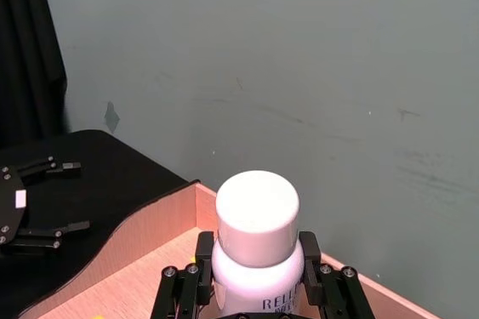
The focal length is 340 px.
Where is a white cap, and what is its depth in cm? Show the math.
Pixel: (257, 202)
Opposite edges: (257, 171), (257, 266)
Size in pixels = 266 - 171 = 95 px
Actual size ≈ 3.9 cm
Distance = focal length · actual size / size in pixels = 340 · 3.9 / 95 = 14.0 cm
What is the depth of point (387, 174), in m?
0.364
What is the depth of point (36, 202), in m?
0.529
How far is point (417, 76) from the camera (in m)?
0.317
